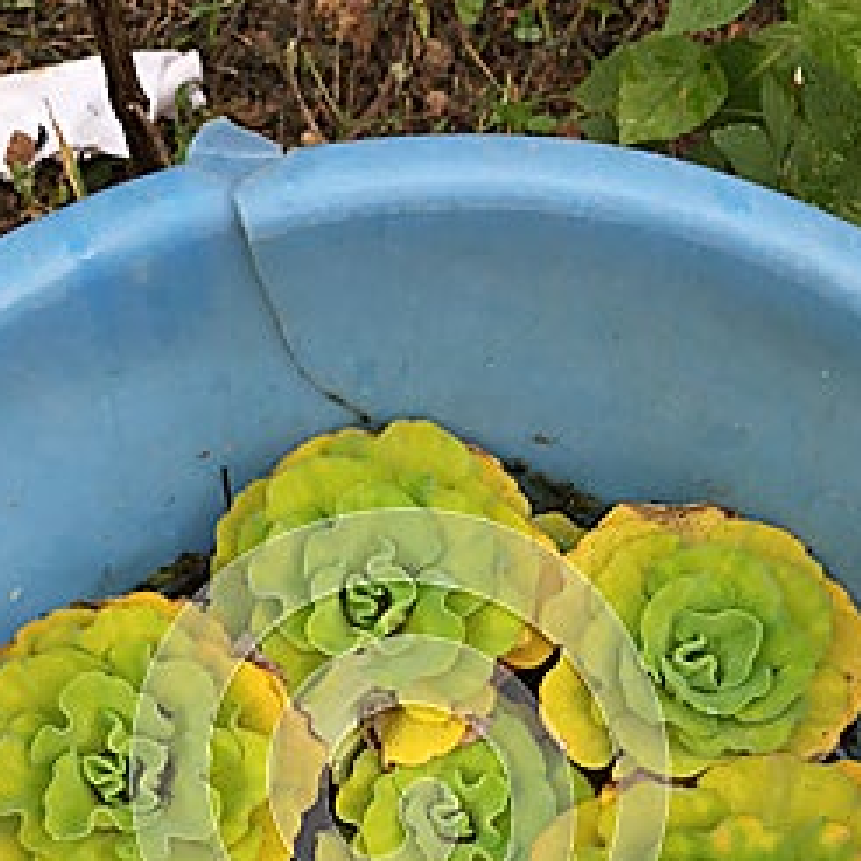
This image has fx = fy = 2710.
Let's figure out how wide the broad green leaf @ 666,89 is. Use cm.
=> 4.1cm
